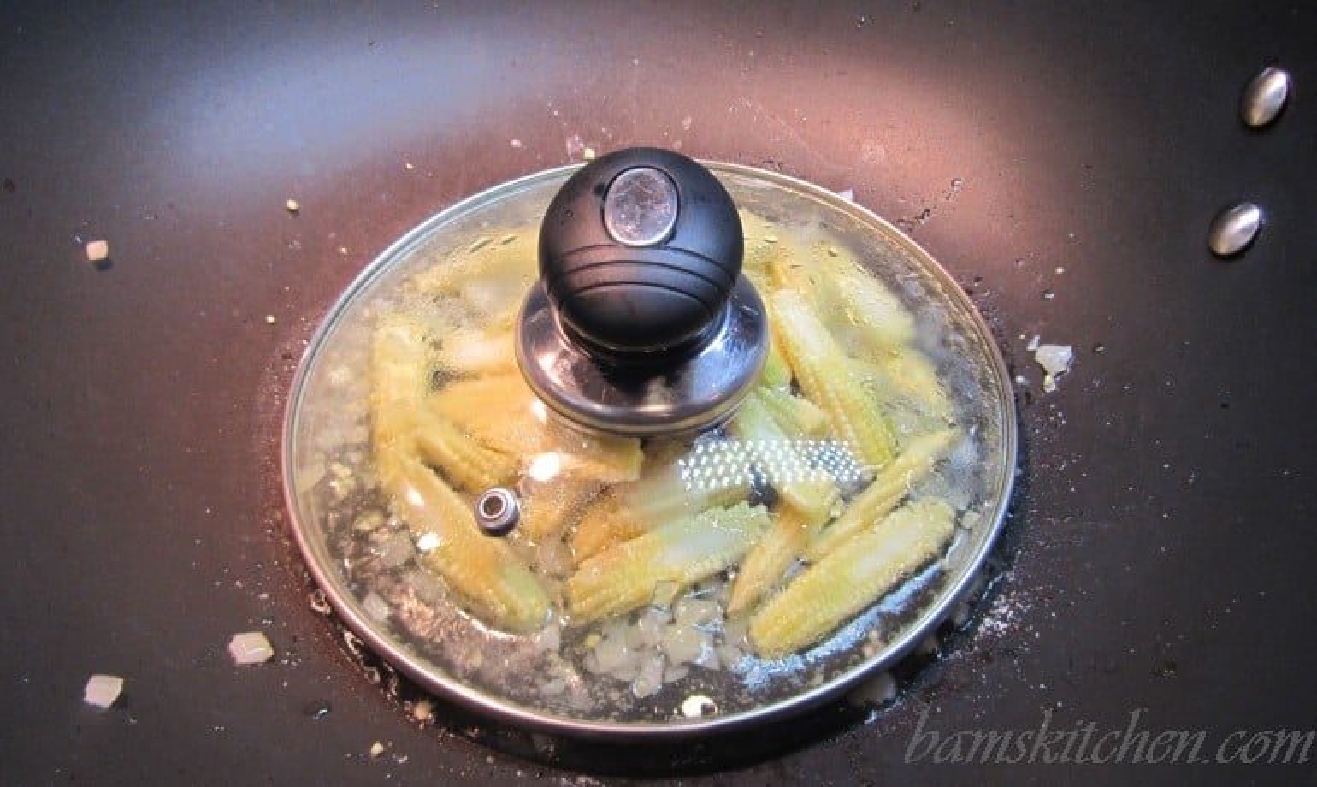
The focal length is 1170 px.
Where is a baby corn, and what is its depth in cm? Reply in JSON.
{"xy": [852, 579], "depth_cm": 29.7}
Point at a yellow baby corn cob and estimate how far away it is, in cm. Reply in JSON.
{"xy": [534, 428], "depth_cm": 30.5}
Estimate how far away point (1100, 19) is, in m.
0.373
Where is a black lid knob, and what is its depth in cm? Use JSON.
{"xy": [640, 298], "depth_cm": 25.6}
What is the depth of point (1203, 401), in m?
0.343
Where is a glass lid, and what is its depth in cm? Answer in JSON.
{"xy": [652, 514], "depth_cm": 29.7}
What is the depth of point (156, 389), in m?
0.354
